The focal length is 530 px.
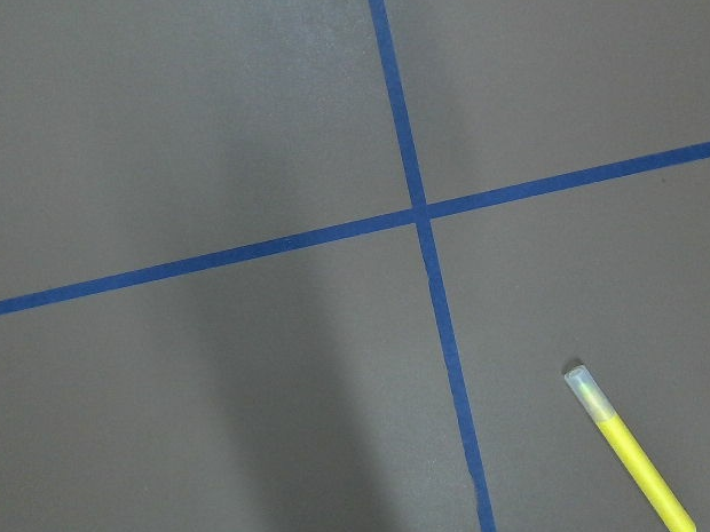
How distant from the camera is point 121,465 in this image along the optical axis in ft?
1.247

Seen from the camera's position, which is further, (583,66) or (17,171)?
(17,171)

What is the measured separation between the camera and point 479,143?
357 mm

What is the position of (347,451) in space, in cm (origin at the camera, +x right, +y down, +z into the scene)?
(-0.5, 13.0, 37.0)

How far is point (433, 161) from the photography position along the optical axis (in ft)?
1.177

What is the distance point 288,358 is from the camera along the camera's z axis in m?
0.370

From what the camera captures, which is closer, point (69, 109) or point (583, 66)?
point (583, 66)

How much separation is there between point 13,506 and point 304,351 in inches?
9.69

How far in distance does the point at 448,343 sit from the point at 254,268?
14.4 cm

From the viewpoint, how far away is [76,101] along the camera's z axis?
37.3 centimetres

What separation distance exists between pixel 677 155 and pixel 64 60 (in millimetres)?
426

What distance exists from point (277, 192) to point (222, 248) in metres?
0.055

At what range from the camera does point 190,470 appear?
37.7 centimetres

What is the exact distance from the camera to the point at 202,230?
370 mm

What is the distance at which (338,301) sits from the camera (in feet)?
1.203

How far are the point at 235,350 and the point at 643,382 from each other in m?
0.280

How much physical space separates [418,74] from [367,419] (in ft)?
0.785

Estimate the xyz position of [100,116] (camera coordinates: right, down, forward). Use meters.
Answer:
(-0.180, -0.106, 0.372)

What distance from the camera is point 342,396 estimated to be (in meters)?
0.369

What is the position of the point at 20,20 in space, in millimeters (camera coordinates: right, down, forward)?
(-238, -175, 373)
